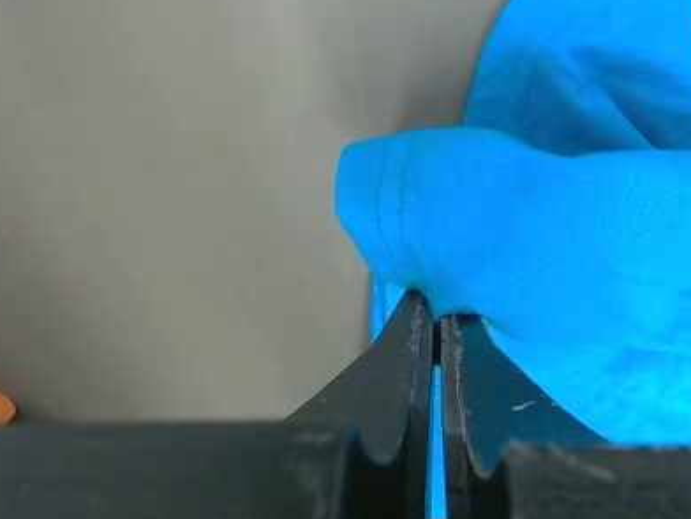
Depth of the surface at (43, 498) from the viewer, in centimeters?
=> 3.5 centimeters
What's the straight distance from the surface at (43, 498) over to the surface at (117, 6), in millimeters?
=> 225 millimeters
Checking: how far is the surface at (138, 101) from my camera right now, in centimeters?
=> 23.9 centimeters
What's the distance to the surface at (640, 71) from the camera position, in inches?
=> 7.8 inches
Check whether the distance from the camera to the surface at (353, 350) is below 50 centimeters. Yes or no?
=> yes
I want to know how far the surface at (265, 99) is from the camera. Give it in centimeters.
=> 23.1 centimeters
